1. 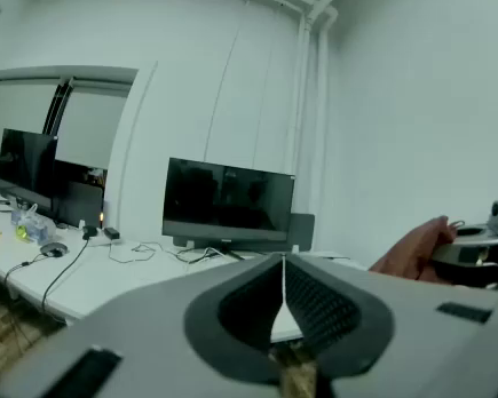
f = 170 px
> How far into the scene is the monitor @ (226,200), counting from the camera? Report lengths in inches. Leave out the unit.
32.7
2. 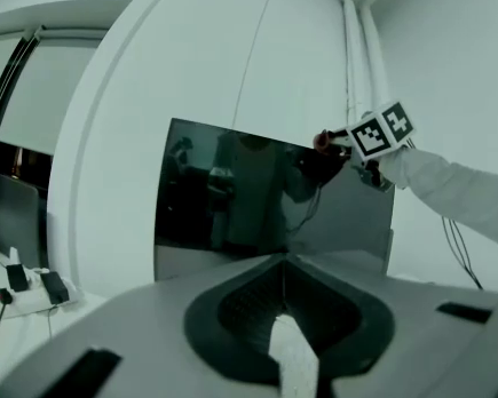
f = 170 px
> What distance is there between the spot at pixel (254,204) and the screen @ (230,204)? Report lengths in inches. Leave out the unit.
1.8
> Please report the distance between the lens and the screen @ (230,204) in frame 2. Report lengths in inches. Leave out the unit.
13.0
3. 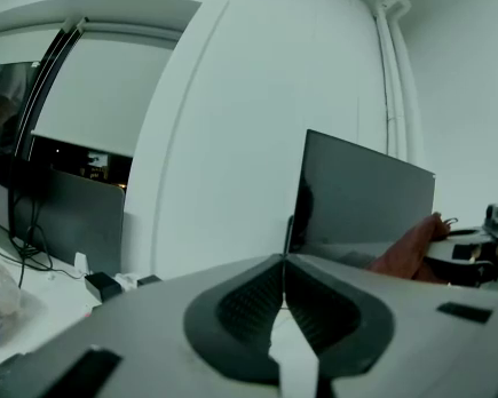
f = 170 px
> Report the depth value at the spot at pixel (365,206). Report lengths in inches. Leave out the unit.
15.5
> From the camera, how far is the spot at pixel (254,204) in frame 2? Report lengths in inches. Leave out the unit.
13.3
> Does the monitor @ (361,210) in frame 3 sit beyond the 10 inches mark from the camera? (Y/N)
Y.
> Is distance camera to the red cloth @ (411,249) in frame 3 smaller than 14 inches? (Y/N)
Y.
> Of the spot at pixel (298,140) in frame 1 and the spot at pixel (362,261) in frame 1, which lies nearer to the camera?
spot at pixel (362,261) in frame 1
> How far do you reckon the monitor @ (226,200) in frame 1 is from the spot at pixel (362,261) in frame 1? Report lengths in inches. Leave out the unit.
33.4
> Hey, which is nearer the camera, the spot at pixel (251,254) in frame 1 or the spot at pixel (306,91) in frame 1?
spot at pixel (251,254) in frame 1
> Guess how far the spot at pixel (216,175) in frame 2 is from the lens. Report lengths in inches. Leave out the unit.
12.6
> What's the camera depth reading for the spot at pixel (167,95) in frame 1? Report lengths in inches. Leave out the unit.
38.0
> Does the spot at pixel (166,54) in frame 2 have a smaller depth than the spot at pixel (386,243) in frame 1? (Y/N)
Y.
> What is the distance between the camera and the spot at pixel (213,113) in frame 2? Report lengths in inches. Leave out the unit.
21.4
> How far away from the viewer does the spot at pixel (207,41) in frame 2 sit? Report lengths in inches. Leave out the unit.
20.1
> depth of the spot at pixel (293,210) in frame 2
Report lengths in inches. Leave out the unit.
13.9
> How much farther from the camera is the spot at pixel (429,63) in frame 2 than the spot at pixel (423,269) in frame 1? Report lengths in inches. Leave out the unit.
13.3
